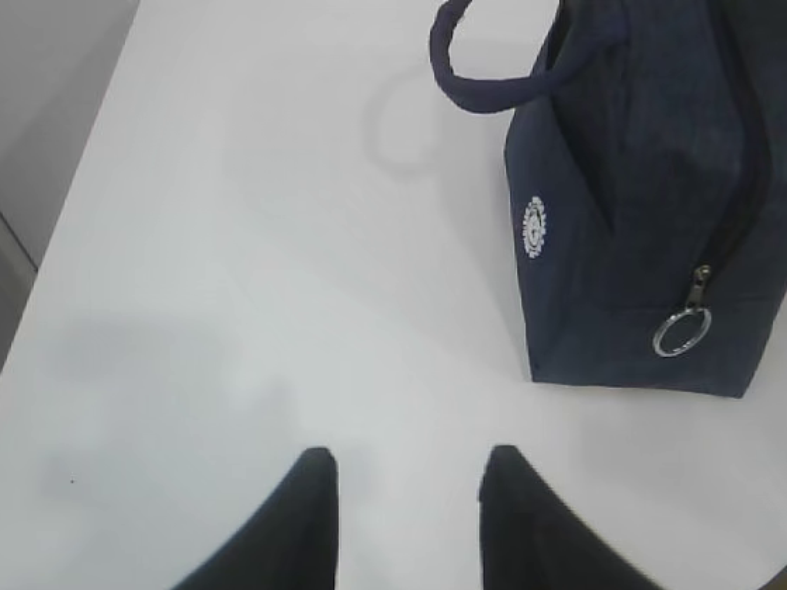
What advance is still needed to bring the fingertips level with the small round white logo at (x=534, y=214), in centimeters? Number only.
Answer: 28.7
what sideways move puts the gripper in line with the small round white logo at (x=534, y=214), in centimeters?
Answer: 7.4 right
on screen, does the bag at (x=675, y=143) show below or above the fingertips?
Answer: above
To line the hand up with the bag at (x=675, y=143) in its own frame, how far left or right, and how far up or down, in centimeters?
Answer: 11.1 right and 3.9 up
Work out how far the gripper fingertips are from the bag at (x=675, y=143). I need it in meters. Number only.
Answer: 0.226
